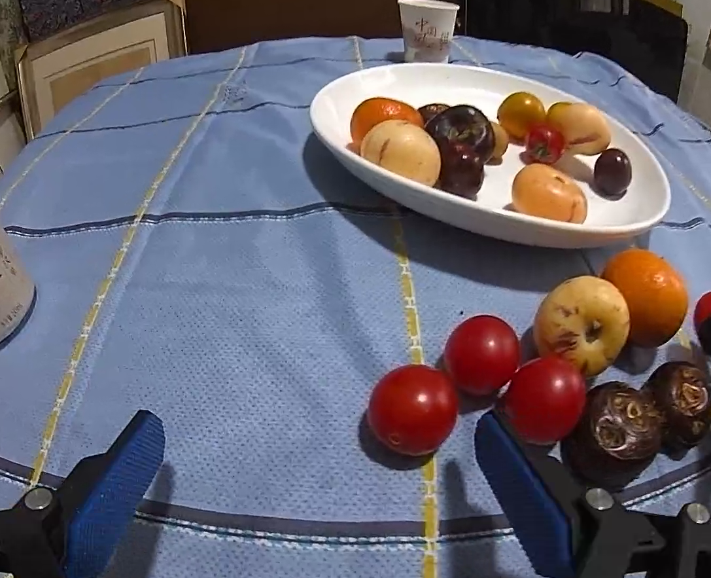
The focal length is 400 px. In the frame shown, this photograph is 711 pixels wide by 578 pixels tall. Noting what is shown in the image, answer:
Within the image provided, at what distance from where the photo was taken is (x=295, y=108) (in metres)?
0.330

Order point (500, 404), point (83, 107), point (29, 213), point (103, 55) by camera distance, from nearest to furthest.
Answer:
point (500, 404), point (29, 213), point (83, 107), point (103, 55)

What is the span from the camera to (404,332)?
0.557ft

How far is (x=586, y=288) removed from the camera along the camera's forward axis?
137 mm

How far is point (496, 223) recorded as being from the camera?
0.172 m

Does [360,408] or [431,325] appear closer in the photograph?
[360,408]

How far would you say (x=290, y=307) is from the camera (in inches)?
7.03

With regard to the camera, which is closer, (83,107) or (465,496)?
(465,496)

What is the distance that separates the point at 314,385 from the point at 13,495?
144 millimetres

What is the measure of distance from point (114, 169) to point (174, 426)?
0.236 m

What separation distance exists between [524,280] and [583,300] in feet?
0.183

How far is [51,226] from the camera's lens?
0.737 feet

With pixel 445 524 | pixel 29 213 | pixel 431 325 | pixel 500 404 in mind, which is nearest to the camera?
pixel 445 524

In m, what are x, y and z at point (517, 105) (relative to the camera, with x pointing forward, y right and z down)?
(0.260, 0.123, -0.136)

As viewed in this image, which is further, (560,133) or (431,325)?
(560,133)

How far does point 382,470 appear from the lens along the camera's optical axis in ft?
0.425

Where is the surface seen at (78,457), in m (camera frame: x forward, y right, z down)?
(0.123, -0.110, 0.068)

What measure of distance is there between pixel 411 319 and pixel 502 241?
0.252 feet

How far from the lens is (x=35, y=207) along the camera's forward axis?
0.784 feet

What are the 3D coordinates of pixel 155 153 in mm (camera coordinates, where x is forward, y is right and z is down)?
(284, -159, -112)

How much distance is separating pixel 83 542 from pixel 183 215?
202 millimetres

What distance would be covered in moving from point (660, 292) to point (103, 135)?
1.463ft

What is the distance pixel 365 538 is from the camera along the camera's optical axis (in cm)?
11.3
